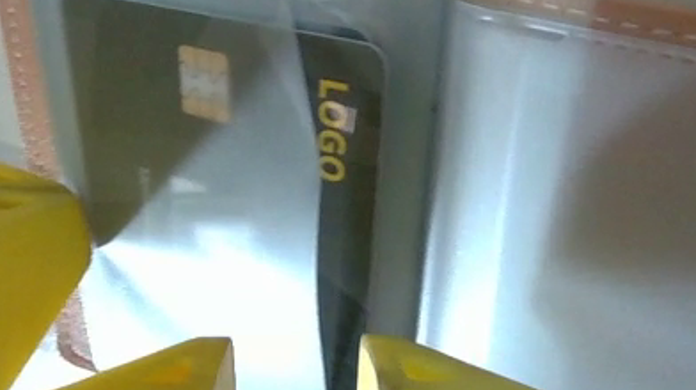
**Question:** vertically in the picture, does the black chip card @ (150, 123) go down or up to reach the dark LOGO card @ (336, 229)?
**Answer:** down

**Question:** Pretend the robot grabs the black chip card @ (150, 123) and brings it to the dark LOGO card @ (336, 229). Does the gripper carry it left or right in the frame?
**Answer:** right

